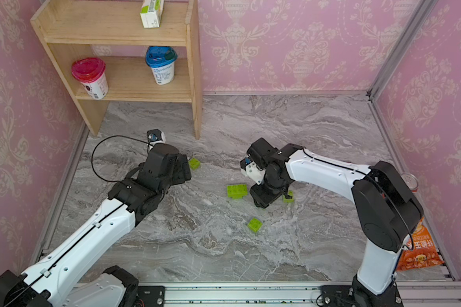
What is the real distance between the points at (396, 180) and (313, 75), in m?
0.743
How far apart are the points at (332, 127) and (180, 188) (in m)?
0.613
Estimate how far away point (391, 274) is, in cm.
59.4
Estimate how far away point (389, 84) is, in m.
1.169
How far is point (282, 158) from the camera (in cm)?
66.9
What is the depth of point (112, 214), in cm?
51.9
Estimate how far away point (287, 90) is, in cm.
126.3
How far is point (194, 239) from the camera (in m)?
0.859
